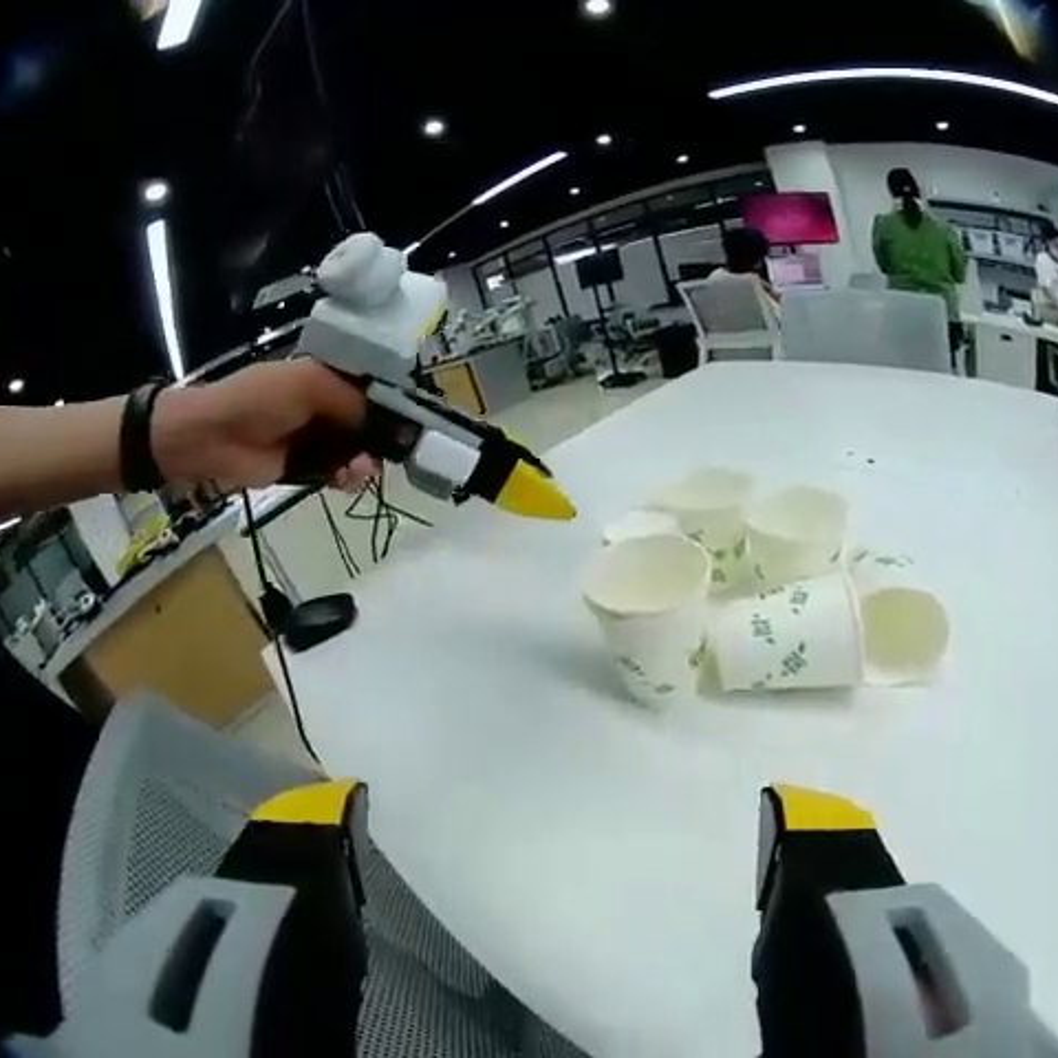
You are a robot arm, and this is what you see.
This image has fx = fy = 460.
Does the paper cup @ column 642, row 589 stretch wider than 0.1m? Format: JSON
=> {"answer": false}
